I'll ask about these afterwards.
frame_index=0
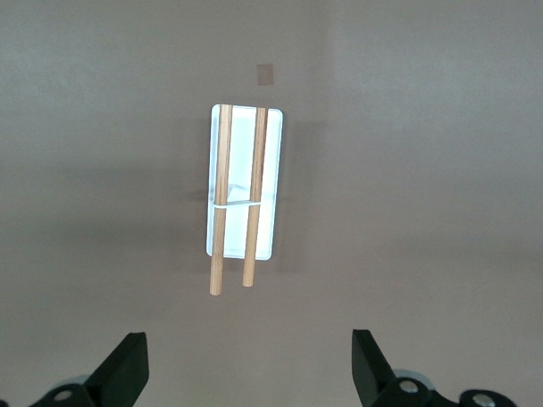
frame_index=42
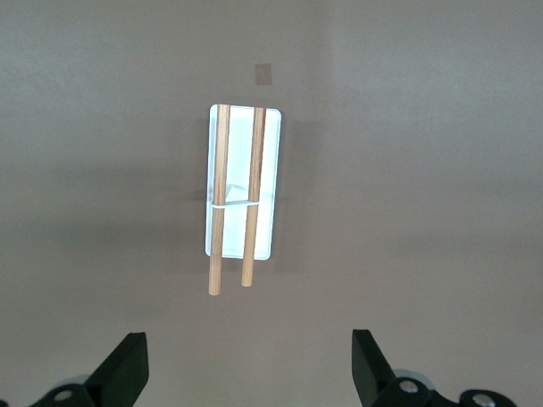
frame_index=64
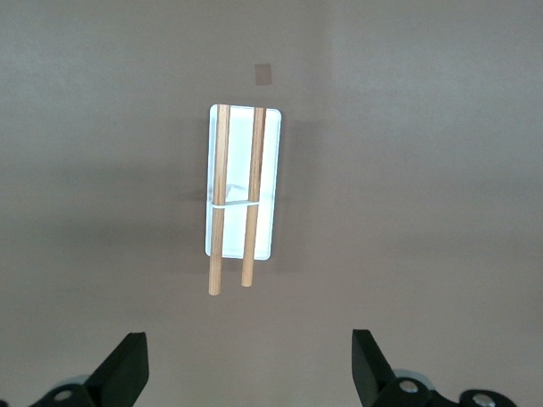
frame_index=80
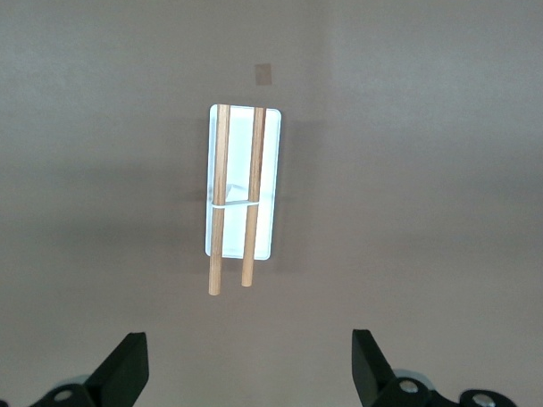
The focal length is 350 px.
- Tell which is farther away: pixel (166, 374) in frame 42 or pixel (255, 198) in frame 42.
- pixel (166, 374) in frame 42
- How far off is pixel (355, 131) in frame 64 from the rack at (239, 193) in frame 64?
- about 20.1 cm
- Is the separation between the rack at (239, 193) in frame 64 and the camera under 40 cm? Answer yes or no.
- no
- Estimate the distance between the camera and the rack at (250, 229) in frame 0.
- about 45.8 cm
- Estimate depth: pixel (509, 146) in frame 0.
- about 53.7 cm
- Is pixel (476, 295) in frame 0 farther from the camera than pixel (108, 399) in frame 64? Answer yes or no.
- yes
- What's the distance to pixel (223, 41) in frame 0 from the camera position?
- about 49.5 cm
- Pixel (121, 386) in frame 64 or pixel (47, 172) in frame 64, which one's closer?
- pixel (121, 386) in frame 64
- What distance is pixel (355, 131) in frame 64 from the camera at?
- about 52.8 cm
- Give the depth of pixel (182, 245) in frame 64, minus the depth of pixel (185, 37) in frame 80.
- 7.5 cm
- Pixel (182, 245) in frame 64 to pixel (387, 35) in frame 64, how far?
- about 44.6 cm
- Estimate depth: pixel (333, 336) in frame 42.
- about 61.5 cm
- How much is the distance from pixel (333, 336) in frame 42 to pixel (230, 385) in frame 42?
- about 21.2 cm
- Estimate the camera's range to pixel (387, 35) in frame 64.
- about 49.6 cm
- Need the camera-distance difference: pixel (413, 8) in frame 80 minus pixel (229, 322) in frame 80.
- about -11.6 cm
